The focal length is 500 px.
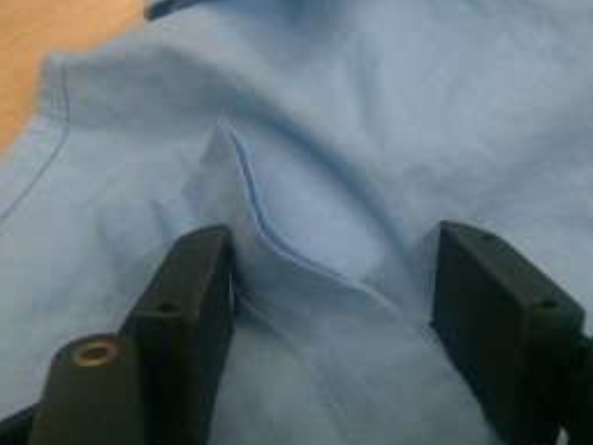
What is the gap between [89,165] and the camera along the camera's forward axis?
10.9 cm

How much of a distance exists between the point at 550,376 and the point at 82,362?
0.204 feet

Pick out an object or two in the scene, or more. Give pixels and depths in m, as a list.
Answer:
- blue cloth [438, 107]: 0.100 m

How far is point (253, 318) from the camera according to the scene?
93 millimetres

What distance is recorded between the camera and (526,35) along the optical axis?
10.4cm

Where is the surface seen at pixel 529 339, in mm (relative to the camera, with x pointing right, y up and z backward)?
(31, -16, -68)

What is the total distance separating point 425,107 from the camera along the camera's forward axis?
10.0cm

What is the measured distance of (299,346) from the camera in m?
0.088

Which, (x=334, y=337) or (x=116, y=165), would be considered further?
(x=116, y=165)

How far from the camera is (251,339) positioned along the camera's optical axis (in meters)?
0.091

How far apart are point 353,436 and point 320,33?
8.2cm

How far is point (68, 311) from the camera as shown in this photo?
0.090 metres

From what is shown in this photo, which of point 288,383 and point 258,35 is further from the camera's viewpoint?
point 258,35

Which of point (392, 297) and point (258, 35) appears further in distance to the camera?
point (258, 35)

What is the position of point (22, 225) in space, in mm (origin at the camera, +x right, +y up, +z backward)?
(-56, -1, -99)

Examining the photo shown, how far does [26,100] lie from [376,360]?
0.374 ft

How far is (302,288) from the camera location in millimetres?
88
